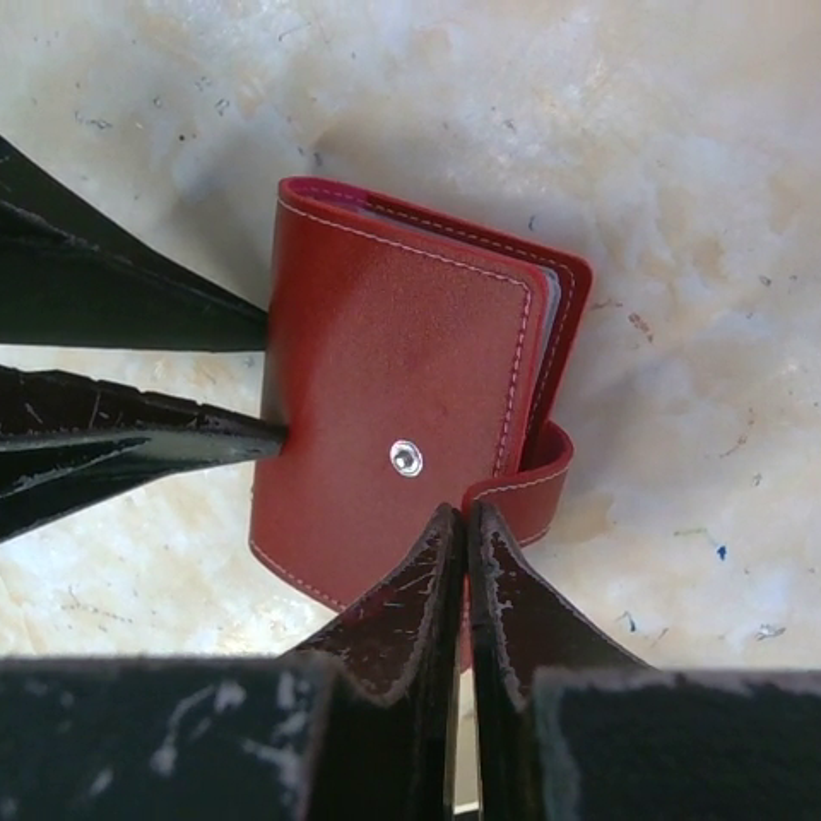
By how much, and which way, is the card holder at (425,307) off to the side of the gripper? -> left 0.009 m
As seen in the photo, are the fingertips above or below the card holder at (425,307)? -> below
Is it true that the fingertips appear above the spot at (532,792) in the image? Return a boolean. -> true
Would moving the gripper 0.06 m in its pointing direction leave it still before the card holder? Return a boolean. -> false
